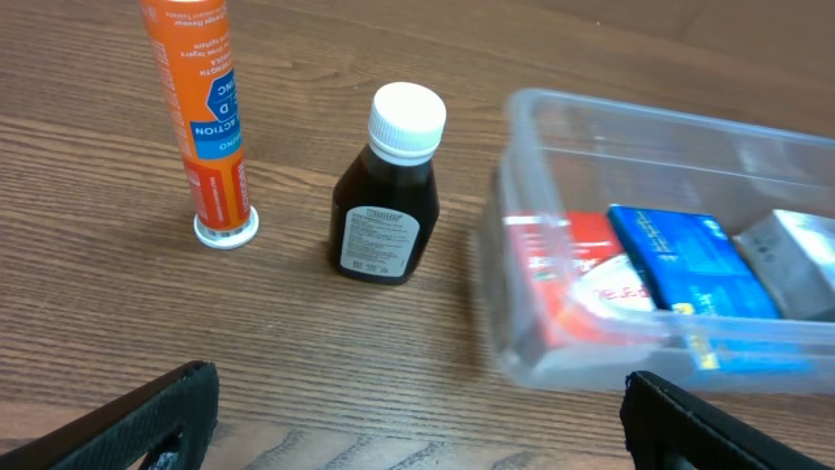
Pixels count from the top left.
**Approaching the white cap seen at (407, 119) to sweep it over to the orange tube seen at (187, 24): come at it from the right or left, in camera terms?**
right

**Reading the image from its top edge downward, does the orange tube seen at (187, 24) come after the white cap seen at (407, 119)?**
no

